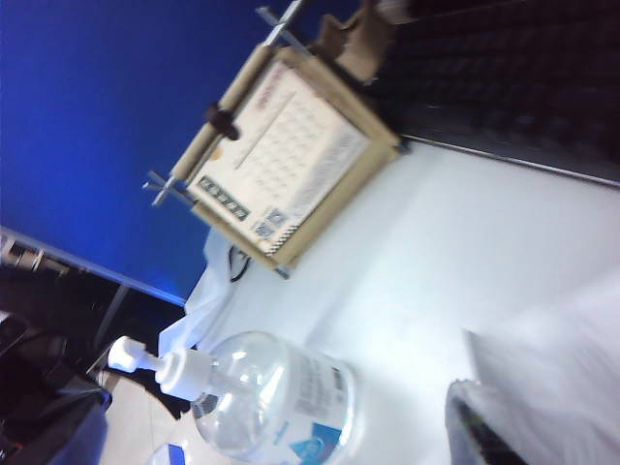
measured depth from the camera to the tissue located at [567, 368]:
22.0 centimetres
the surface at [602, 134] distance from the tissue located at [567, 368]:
11.7 centimetres
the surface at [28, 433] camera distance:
35.2 centimetres
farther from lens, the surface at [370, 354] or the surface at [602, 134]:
The surface at [370, 354]
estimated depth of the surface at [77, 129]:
57.8 centimetres
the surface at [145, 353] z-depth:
27.9 centimetres
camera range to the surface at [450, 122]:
32.2 centimetres
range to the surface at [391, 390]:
30.1 centimetres
